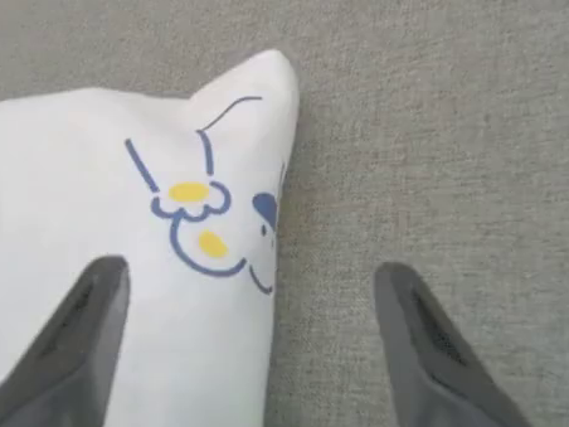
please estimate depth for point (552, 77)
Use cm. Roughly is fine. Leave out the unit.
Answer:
15
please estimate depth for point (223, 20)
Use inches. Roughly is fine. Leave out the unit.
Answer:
9
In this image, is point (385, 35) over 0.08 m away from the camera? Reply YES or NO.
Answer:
YES.
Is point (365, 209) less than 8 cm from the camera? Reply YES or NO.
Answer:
NO.
